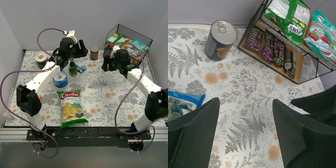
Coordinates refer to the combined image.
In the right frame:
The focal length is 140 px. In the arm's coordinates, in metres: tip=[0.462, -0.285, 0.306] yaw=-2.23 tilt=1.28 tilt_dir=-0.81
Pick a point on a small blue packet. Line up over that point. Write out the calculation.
Small blue packet: pixel (177, 99)
Spot straight below the gripper: (201, 123)
Gap right in the picture ≈ -0.071 m
Gap up in the picture ≈ 0.050 m
Picture right, in the arm's axes = (cos(yaw), sin(yaw)) = (cos(-2.23), sin(-2.23)) = (-0.612, -0.790)
Picture up, in the arm's axes = (-sin(yaw), cos(yaw)) = (0.790, -0.612)
Move = gap right · picture right + gap up · picture up = -0.071 · (-0.612, -0.790) + 0.050 · (0.790, -0.612) = (0.083, 0.025) m
Goal = tip + move = (0.462, -0.285) + (0.083, 0.025) = (0.545, -0.260) m
Distance to move = √(0.083² + 0.025²) = 0.087 m
Lined up to begin with (within 0.02 m)? 0.087 ≥ 0.02, so no
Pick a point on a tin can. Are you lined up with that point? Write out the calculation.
Tin can: pixel (219, 39)
Spot straight below the gripper: (201, 123)
Gap right in the picture ≈ 0.003 m
Gap up in the picture ≈ 0.201 m
Picture right, in the arm's axes = (cos(yaw), sin(yaw)) = (cos(-2.23), sin(-2.23)) = (-0.612, -0.790)
Picture up, in the arm's axes = (-sin(yaw), cos(yaw)) = (0.790, -0.612)
Move = gap right · picture right + gap up · picture up = 0.003 · (-0.612, -0.790) + 0.201 · (0.790, -0.612) = (0.157, -0.125) m
Goal = tip + move = (0.462, -0.285) + (0.157, -0.125) = (0.619, -0.410) m
Distance to move = √(0.157² + (-0.125)²) = 0.201 m
Lined up (within 0.02 m)? 0.201 ≥ 0.02, so no
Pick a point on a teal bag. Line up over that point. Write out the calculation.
Teal bag: pixel (321, 36)
Spot straight below the gripper: (201, 123)
Gap right in the picture ≈ 0.282 m
Gap up in the picture ≈ 0.245 m
Picture right, in the arm's axes = (cos(yaw), sin(yaw)) = (cos(-2.23), sin(-2.23)) = (-0.612, -0.790)
Picture up, in the arm's axes = (-sin(yaw), cos(yaw)) = (0.790, -0.612)
Move = gap right · picture right + gap up · picture up = 0.282 · (-0.612, -0.790) + 0.245 · (0.790, -0.612) = (0.021, -0.373) m
Goal = tip + move = (0.462, -0.285) + (0.021, -0.373) = (0.483, -0.658) m
Distance to move = √(0.021² + (-0.373)²) = 0.374 m
Lined up to begin with (within 0.02 m)? 0.374 ≥ 0.02, so no
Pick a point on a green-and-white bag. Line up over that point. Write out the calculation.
Green-and-white bag: pixel (288, 15)
Spot straight below the gripper: (201, 123)
Gap right in the picture ≈ 0.155 m
Gap up in the picture ≈ 0.265 m
Picture right, in the arm's axes = (cos(yaw), sin(yaw)) = (cos(-2.23), sin(-2.23)) = (-0.612, -0.790)
Picture up, in the arm's axes = (-sin(yaw), cos(yaw)) = (0.790, -0.612)
Move = gap right · picture right + gap up · picture up = 0.155 · (-0.612, -0.790) + 0.265 · (0.790, -0.612) = (0.114, -0.285) m
Goal = tip + move = (0.462, -0.285) + (0.114, -0.285) = (0.576, -0.570) m
Distance to move = √(0.114² + (-0.285)²) = 0.307 m
Lined up to begin with (within 0.02 m)? 0.307 ≥ 0.02, so no
